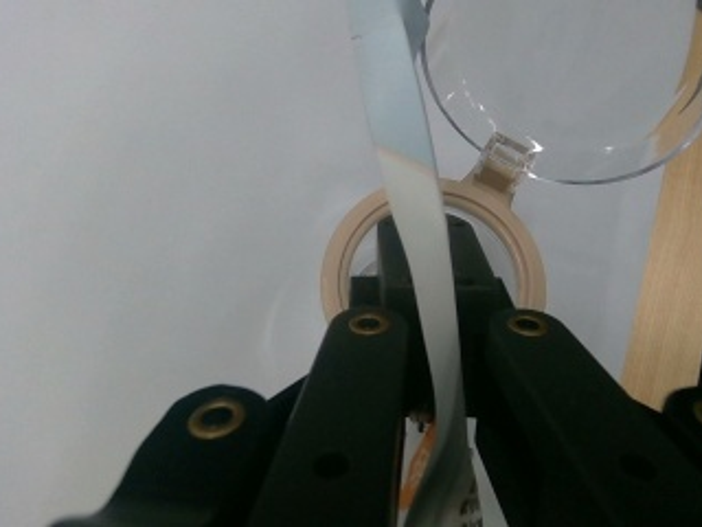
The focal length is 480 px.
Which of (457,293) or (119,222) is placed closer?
(457,293)

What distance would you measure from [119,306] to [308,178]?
12.4 cm

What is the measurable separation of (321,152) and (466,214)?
13.1 centimetres

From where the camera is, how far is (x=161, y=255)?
27.3 centimetres

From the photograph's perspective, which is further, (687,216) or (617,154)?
(687,216)

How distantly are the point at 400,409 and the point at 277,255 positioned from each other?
0.21 metres

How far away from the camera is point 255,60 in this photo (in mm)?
302

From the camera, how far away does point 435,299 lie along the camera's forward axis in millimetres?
88

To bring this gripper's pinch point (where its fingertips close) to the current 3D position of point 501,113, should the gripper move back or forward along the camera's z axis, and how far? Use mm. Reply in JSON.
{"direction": "forward", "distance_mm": 44}

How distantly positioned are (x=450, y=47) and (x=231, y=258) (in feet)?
0.57

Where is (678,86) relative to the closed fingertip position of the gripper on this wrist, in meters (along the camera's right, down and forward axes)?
(0.071, -0.041, 0.009)

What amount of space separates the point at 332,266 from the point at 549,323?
0.329ft

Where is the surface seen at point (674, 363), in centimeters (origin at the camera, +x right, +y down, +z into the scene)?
(18.5, 5.7, 25.7)

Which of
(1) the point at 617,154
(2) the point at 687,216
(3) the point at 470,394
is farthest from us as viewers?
(2) the point at 687,216

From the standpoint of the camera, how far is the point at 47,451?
250mm

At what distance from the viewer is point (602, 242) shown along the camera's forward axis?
0.854ft

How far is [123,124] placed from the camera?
29.5 centimetres

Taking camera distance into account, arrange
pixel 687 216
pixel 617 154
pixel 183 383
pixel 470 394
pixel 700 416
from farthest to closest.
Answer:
pixel 687 216 > pixel 183 383 > pixel 617 154 > pixel 470 394 > pixel 700 416

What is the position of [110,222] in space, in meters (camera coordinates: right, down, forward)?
(-0.135, -0.023, 0.280)

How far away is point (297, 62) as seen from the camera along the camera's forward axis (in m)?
0.30

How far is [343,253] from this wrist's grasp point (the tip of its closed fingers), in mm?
66

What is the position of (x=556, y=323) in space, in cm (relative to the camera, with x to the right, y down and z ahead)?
(3.5, 1.0, 7.8)

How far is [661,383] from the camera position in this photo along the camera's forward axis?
0.836 feet

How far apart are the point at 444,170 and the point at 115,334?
203 mm

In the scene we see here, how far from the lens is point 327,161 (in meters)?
0.28

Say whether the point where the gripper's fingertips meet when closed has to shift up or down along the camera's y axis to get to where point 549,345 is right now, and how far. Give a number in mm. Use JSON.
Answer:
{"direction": "down", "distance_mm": 17}

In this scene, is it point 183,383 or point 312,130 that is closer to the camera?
point 183,383
